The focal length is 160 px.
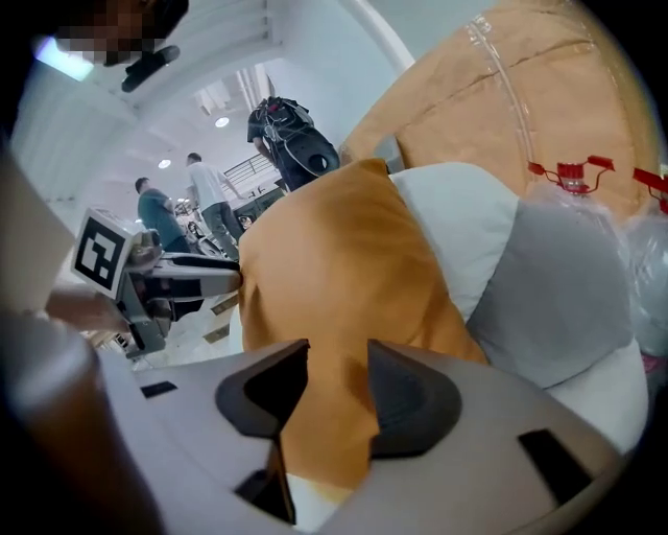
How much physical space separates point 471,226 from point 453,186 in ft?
0.27

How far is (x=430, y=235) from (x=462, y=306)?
14.1 cm

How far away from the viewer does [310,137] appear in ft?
3.70

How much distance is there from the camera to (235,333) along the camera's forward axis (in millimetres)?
387

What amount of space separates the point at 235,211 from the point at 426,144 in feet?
7.70

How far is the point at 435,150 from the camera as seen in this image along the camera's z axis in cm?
54.9

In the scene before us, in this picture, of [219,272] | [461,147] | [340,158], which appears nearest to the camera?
[219,272]

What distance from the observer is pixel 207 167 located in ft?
4.84

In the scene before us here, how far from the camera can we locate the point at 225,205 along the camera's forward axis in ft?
5.70

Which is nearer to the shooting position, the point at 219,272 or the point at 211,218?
the point at 219,272

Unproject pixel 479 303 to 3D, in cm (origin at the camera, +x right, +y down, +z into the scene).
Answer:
(24.6, 7.1, 20.8)

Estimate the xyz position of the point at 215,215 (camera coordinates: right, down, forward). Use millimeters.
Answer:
(-1484, -570, 1638)

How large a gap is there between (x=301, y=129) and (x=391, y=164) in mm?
1007

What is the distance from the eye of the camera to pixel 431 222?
26.5 cm

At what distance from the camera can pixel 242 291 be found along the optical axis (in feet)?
0.59

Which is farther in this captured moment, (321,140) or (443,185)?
(321,140)

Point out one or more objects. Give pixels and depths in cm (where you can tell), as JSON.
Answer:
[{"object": "grey cushion", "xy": [558, 283]}, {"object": "orange cushion", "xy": [334, 262]}, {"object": "white cushion", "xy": [454, 225], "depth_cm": 23.3}]

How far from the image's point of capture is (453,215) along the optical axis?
0.771ft
